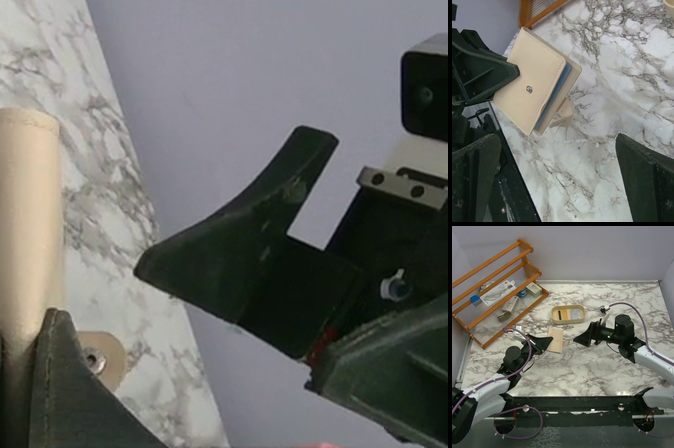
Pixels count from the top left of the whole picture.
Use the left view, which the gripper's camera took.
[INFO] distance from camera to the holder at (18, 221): 12.7 centimeters
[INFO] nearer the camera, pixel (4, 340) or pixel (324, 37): Pixel (4, 340)
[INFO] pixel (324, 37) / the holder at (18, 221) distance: 75.8 centimeters
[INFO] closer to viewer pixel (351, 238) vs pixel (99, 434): Pixel (99, 434)
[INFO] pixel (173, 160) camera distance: 87.2 centimeters
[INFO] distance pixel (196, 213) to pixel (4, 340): 74.2 centimeters
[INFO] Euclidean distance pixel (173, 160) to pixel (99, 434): 80.0 centimeters
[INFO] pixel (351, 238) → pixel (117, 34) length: 64.6 centimeters
